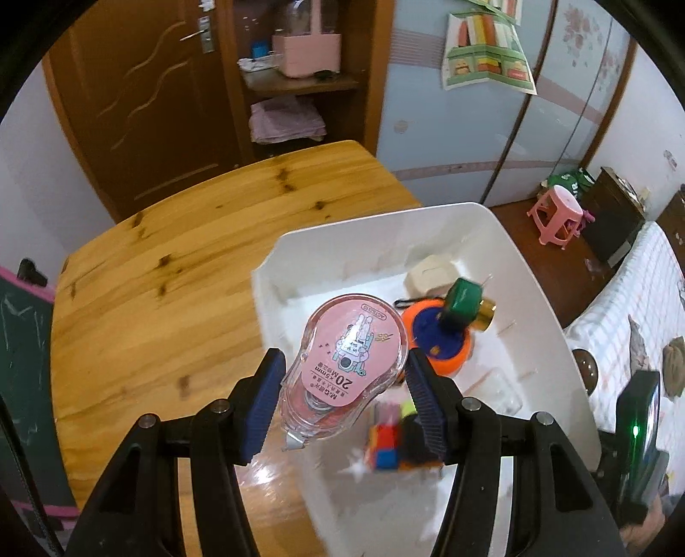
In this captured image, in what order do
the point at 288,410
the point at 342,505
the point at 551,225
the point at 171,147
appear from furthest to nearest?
the point at 551,225 → the point at 171,147 → the point at 342,505 → the point at 288,410

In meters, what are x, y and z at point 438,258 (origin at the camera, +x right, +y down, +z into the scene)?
(0.109, -0.032, 0.286)

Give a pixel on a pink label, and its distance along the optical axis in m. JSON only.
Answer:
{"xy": [351, 364], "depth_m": 0.104}

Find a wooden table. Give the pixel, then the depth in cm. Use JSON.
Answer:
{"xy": [171, 279], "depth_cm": 29.0}

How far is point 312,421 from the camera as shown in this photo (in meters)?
0.100

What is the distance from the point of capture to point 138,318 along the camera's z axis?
0.848 ft

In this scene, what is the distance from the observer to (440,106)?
2.250 ft

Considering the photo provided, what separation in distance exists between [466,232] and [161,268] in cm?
39.2

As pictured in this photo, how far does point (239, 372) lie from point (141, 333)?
14.7 cm

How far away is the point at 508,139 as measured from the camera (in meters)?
0.911

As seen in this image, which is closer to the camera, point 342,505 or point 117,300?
point 342,505

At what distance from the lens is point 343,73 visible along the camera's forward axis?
617 millimetres

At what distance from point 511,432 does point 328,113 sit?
41.58 inches

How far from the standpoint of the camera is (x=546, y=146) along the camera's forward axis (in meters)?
1.028

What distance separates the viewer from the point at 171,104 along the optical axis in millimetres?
774

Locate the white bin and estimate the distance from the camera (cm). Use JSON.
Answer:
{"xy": [385, 227], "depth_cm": 24.2}

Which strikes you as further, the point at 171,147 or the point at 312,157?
the point at 171,147

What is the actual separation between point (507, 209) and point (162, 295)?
1756 millimetres

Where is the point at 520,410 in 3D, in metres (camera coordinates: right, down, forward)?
(0.194, 0.137, 0.217)

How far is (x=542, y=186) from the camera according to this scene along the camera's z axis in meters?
1.351
